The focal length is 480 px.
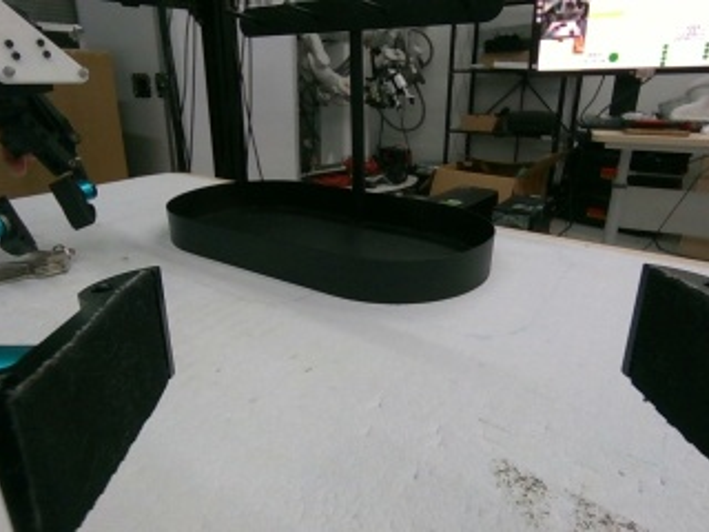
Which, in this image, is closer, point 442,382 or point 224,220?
point 442,382

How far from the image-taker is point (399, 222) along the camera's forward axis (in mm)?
442

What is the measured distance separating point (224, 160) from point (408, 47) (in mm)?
2404

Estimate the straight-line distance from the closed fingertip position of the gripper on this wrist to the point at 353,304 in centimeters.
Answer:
19.1

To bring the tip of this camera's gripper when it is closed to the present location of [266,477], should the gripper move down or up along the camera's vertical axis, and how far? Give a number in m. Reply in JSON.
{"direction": "down", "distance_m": 0.070}

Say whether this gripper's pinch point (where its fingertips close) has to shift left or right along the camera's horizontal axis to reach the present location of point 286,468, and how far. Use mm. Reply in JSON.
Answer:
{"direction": "left", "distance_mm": 32}

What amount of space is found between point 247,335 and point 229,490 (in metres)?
0.109

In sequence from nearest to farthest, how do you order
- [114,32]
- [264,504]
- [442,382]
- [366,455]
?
[264,504]
[366,455]
[442,382]
[114,32]

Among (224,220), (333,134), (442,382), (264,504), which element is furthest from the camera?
(333,134)

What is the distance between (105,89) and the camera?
5.379 ft

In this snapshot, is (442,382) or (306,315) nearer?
(442,382)

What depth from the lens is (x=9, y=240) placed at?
32.9 cm

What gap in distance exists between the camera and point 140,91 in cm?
182.6

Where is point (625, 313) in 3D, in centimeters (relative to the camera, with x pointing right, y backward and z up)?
(16.4, -29.3, -2.9)

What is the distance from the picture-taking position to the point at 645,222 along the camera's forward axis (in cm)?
172.6

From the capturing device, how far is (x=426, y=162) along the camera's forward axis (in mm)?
3320

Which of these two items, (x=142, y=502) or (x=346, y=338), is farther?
(x=346, y=338)

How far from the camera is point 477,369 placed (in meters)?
0.238

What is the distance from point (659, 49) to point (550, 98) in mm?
1567

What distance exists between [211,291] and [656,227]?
1.828m

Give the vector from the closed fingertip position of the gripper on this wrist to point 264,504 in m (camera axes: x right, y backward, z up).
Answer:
(-0.037, -0.049, -0.074)

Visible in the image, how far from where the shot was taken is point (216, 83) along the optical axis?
990 millimetres

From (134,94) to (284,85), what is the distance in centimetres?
66.7

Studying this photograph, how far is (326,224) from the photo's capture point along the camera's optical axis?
45.6 centimetres

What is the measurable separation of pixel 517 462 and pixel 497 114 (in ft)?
9.707

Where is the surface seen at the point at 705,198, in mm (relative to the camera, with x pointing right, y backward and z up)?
(1213, -1677, 234)

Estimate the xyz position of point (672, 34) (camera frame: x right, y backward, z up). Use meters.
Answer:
(0.939, -1.430, 0.685)
